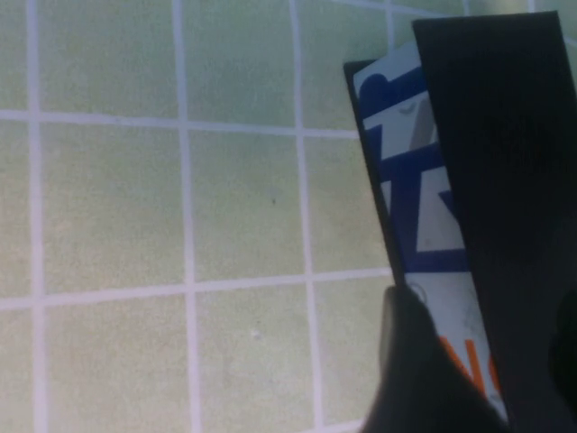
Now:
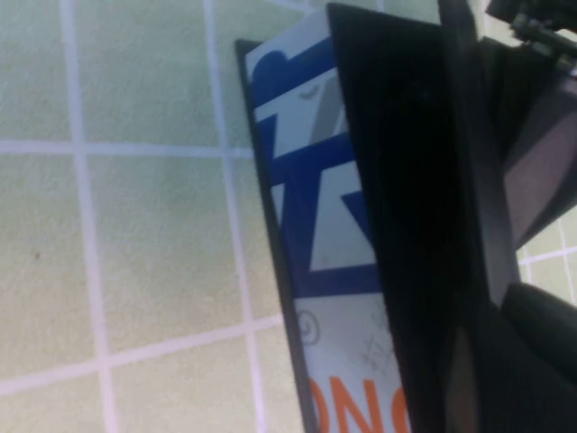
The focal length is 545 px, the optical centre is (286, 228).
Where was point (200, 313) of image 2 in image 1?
[371, 254]
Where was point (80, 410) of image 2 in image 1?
[293, 306]
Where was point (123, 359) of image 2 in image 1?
[320, 278]
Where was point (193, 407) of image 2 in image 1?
[363, 319]
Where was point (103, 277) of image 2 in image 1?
[310, 220]
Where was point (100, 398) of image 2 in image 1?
[305, 300]
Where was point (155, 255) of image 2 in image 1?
[343, 209]
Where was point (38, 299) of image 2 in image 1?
[272, 230]
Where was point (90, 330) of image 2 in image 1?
[301, 255]
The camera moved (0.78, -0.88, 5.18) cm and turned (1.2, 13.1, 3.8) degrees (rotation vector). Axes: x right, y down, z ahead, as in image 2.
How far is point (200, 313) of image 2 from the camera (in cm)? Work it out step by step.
Same point in image 1: (371, 254)
Lens distortion: small
With the camera's turn undone = (371, 254) rotated by (-1.2, -13.1, -3.8) degrees = (248, 264)
Parallax in y = 264 - 313 = -49 px
Pixels from centre = 264 - 228 = 36 px
Depth = (focal length * move down - pixels from centre * move ahead) / parallax = (545 * (-0.88) - 36 * 5.18) / (-49) = (-479.6 - 186.48) / (-49) = -666.08 / (-49) = 13.6 cm
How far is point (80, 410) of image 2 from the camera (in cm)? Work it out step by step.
Same point in image 1: (293, 306)
Lens distortion: small
With the camera's turn undone = (293, 306) rotated by (-1.2, -13.1, -3.8) degrees = (172, 323)
Parallax in x = 172 - 80 = 92 px
Pixels from centre = 172 - 286 = -114 px
Depth = (focal length * move right - pixels from centre * move ahead) / parallax = (545 * 0.78 - (-114) * 5.18) / 92 = (425.1 - (-590.52)) / 92 = 1015.62 / 92 = 11.0 cm
